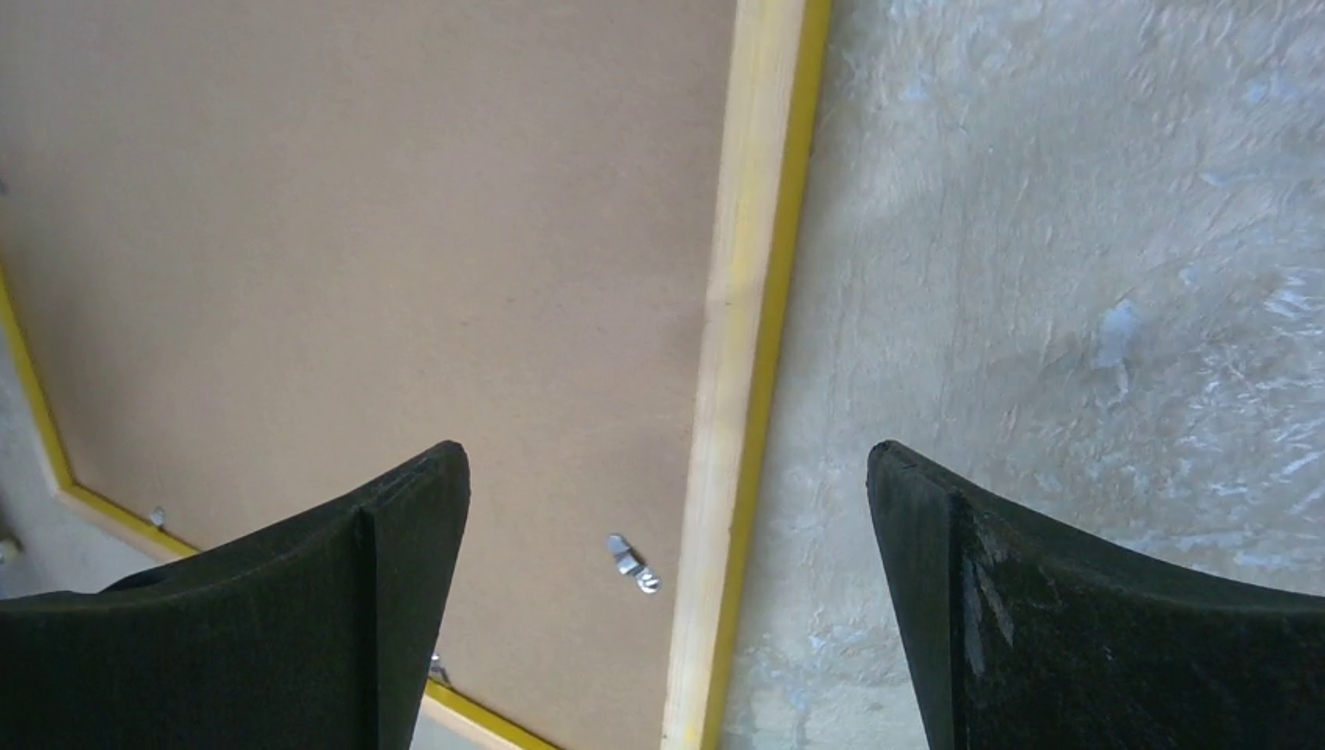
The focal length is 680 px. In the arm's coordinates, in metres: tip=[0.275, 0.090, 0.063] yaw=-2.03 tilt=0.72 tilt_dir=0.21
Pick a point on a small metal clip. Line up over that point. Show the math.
Small metal clip: at (632, 566)
Spot straight below the gripper: (754, 386)
Error right in the picture ≈ -0.043 m
Error up in the picture ≈ -0.074 m
Picture right, in the arm's axes = (cos(yaw), sin(yaw)) = (cos(-2.03), sin(-2.03)) = (-0.443, -0.896)
Picture up, in the arm's axes = (-sin(yaw), cos(yaw)) = (0.896, -0.443)
Move = error right × picture right + error up × picture up = -0.043 × (-0.443, -0.896) + (-0.074) × (0.896, -0.443) = (-0.047, 0.071) m
Target = tip + move = (0.275, 0.090) + (-0.047, 0.071) = (0.228, 0.161) m
Length of the move = √((-0.047)² + 0.071²) = 0.085 m
Lined up already (within 0.02 m)? 0.085 ≥ 0.02, so no
